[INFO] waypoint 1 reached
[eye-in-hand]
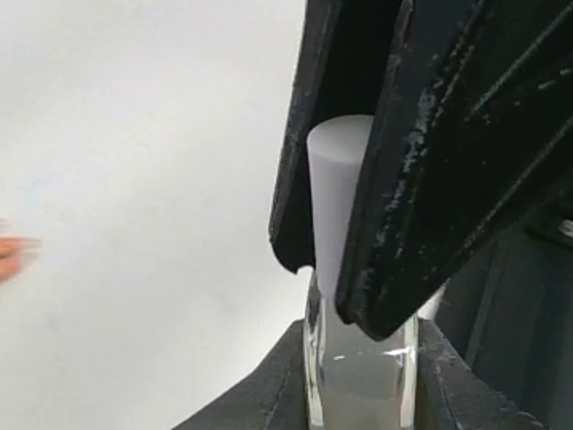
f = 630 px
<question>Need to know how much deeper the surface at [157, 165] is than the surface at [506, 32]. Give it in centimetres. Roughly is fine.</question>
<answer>42 cm</answer>
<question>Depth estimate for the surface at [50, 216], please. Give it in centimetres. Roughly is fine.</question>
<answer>47 cm</answer>
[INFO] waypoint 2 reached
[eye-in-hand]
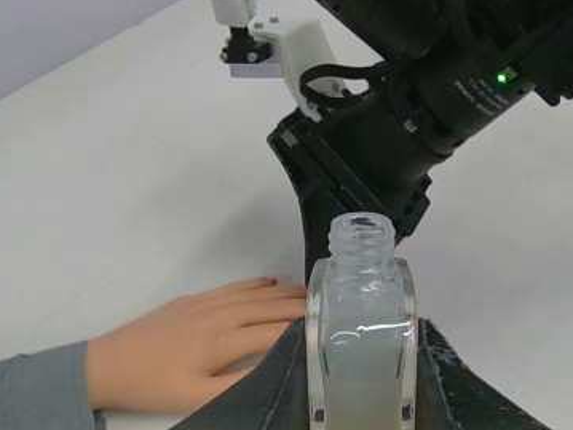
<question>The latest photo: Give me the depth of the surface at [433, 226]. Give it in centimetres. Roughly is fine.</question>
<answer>51 cm</answer>
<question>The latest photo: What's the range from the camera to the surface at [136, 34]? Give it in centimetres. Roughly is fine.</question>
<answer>73 cm</answer>
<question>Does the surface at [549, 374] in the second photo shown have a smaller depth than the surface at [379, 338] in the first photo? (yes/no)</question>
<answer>No</answer>
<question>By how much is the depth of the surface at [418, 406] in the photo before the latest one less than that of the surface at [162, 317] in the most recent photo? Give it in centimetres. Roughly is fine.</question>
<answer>33 cm</answer>
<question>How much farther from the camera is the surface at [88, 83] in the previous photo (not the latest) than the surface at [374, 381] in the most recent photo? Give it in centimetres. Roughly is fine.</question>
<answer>43 cm</answer>
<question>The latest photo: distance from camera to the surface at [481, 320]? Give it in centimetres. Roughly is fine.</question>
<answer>45 cm</answer>
